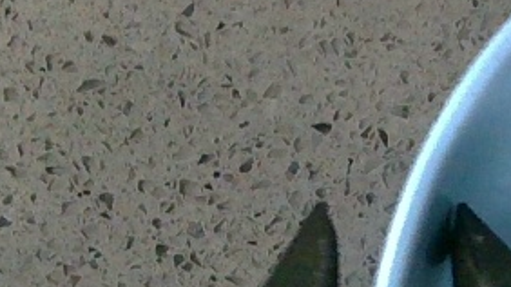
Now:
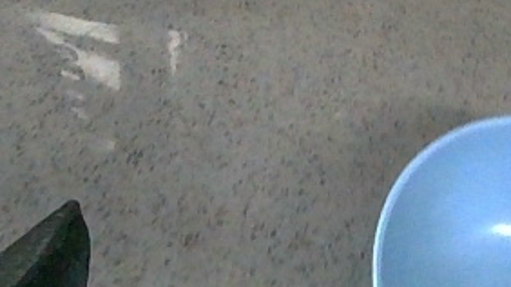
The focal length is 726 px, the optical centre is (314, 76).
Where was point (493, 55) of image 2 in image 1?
out of view
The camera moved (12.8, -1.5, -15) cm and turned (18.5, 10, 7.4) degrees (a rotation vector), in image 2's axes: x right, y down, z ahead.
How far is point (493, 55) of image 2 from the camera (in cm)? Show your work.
Match in image 1: out of view, so can't triangulate
Depth by eye ≈ 37.4 cm
